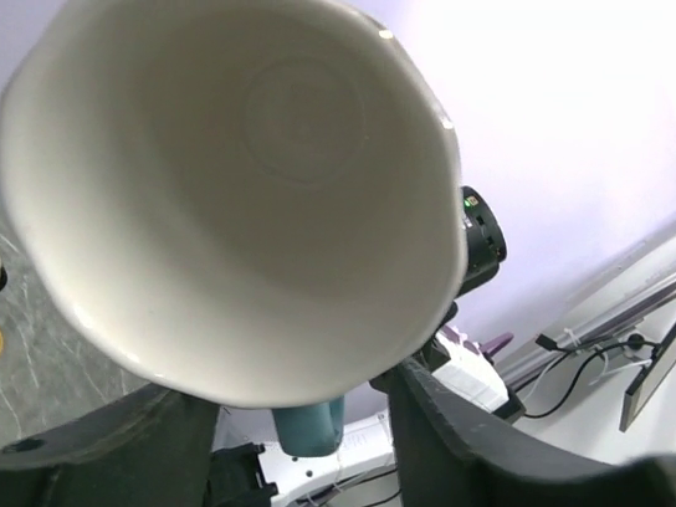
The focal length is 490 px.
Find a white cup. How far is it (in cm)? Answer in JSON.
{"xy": [229, 173], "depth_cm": 11.5}
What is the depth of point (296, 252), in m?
0.117
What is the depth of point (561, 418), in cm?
90.8
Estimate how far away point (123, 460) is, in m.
0.082
